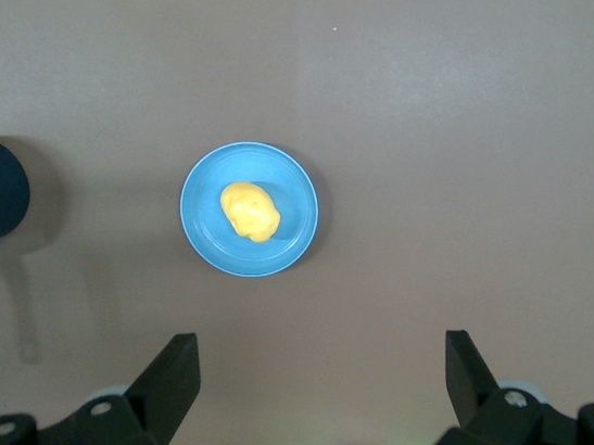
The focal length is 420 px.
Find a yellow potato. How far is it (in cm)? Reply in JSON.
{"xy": [250, 208], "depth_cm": 57.0}
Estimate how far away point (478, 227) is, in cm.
62.7
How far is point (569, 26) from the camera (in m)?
0.58
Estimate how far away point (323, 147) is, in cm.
60.9
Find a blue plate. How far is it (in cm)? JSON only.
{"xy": [258, 163], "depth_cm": 60.7}
